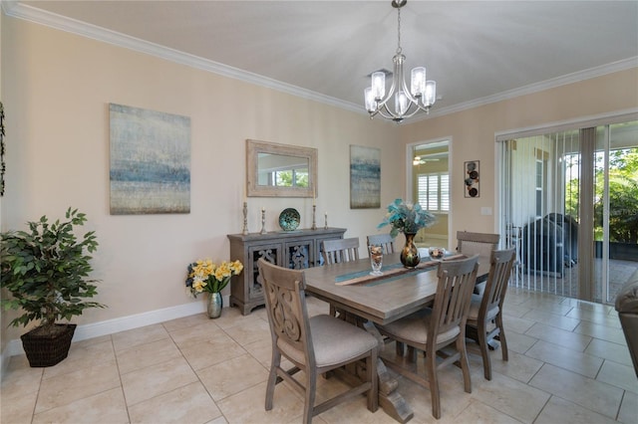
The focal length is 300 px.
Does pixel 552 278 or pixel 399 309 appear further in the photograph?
pixel 552 278

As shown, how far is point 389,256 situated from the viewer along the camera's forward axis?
296cm

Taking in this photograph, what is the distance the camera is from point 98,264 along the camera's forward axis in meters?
2.78

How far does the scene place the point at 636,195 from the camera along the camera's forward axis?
3447 mm

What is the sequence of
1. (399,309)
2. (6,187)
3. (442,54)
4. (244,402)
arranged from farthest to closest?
(442,54)
(6,187)
(244,402)
(399,309)

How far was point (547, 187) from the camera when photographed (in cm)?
391

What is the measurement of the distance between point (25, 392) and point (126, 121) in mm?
2270

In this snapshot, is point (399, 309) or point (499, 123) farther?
point (499, 123)

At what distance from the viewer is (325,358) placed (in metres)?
1.58

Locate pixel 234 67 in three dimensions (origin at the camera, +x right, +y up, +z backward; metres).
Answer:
(-0.98, 1.70, -3.46)

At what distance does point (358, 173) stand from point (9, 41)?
4103mm

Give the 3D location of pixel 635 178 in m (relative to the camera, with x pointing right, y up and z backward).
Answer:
(3.69, 0.39, -3.44)

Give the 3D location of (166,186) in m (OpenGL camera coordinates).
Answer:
(-1.60, 0.27, -3.10)

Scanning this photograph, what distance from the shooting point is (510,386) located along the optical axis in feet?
6.58

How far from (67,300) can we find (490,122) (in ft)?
17.7

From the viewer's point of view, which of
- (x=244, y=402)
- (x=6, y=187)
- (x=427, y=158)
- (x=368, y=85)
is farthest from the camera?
(x=427, y=158)

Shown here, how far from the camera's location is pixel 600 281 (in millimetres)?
3570

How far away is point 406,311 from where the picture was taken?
163 centimetres

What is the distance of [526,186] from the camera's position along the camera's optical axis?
4.15 meters

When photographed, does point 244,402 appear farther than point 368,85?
No

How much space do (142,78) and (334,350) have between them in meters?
3.13

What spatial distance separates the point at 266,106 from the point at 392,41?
67.9 inches

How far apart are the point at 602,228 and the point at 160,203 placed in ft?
16.7
